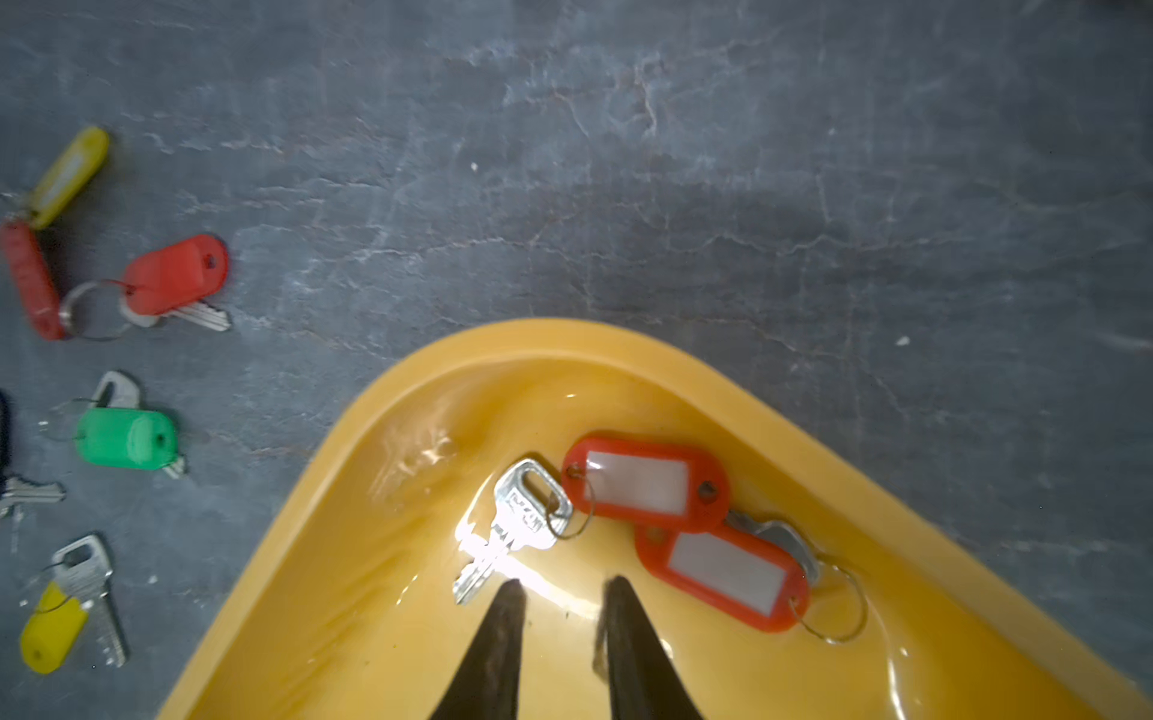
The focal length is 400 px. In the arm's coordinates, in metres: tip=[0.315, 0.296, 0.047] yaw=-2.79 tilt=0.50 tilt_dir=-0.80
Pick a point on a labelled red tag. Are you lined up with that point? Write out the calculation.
Labelled red tag: pixel (734, 571)
Where the gripper would land: (588, 530)
Offset right in the image ≈ 0.042 m
Offset up in the image ≈ -0.005 m
Image right, in the arm's axes = (cos(yaw), sin(yaw)) = (cos(-2.79), sin(-2.79)) = (-0.939, -0.344)
Image up, in the arm's axes = (-sin(yaw), cos(yaw)) = (0.344, -0.939)
Move = offset right · image right + offset up · image up = 0.042 · (-0.939, -0.344) + (-0.005) · (0.344, -0.939) = (-0.041, -0.010) m
Goal = tip + move = (0.315, 0.296) + (-0.041, -0.010) = (0.274, 0.286) m
Length of the move = √((-0.041)² + (-0.010)²) = 0.042 m
Lined up (within 0.02 m)? 0.042 ≥ 0.02, so no
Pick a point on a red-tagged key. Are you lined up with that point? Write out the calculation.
Red-tagged key: pixel (658, 486)
Where the gripper would land: (588, 530)
Offset right in the image ≈ 0.021 m
Offset up in the image ≈ 0.017 m
Image right, in the arm's axes = (cos(yaw), sin(yaw)) = (cos(-2.79), sin(-2.79)) = (-0.939, -0.344)
Image up, in the arm's axes = (-sin(yaw), cos(yaw)) = (0.344, -0.939)
Move = offset right · image right + offset up · image up = 0.021 · (-0.939, -0.344) + 0.017 · (0.344, -0.939) = (-0.014, -0.023) m
Goal = tip + move = (0.315, 0.296) + (-0.014, -0.023) = (0.301, 0.273) m
Length of the move = √((-0.014)² + (-0.023)²) = 0.027 m
Lined up (within 0.02 m)? 0.027 ≥ 0.02, so no
